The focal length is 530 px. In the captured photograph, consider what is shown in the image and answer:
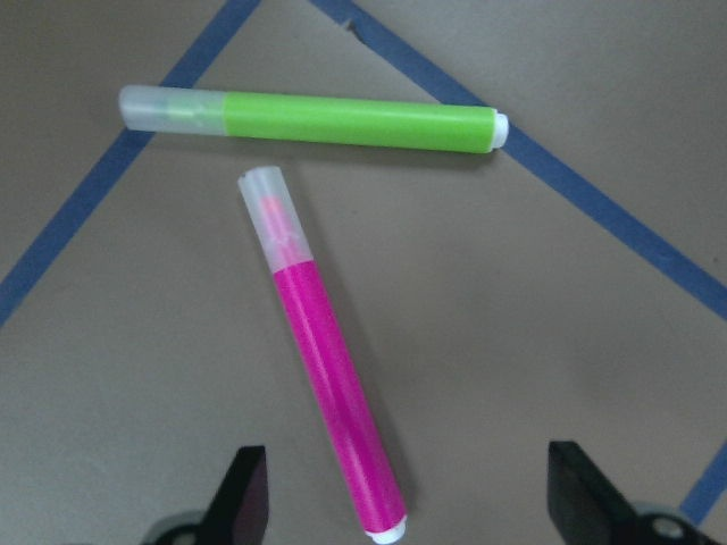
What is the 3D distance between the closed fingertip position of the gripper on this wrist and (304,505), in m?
0.05

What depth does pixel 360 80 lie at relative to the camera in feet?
0.63

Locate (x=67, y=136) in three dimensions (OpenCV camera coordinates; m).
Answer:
(-0.110, -0.048, 0.190)

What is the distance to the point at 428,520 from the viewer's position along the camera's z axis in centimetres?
18.2

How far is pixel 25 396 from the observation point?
0.18 metres

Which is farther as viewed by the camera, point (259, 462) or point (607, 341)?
point (607, 341)

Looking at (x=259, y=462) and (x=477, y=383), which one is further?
(x=477, y=383)

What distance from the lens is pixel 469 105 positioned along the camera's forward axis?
192 mm

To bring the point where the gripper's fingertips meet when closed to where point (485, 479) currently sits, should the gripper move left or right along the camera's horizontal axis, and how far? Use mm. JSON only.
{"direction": "right", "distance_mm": 29}

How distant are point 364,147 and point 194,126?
59mm

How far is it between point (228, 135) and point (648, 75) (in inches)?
6.07

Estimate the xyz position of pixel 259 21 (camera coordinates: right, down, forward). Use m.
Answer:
(-0.041, -0.091, 0.193)

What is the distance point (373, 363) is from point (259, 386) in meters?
0.04

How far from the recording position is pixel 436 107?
0.588 feet

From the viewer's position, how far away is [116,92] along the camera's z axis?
0.19m

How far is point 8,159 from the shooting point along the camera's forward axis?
18.9cm

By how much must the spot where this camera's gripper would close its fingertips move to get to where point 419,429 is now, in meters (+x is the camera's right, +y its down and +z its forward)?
(0.007, -0.004, 0.025)

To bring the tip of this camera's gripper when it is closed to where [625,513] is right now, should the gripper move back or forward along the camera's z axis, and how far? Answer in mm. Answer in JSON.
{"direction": "back", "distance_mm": 48}

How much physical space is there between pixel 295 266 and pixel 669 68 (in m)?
0.15

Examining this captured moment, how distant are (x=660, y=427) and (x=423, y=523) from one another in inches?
3.55

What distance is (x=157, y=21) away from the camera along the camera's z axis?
19.3 cm

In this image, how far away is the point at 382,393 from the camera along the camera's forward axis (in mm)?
185

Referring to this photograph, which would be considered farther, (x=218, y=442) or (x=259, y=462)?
(x=218, y=442)

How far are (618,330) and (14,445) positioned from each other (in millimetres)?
217

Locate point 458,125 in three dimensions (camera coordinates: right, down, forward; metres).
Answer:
(0.030, -0.049, 0.178)
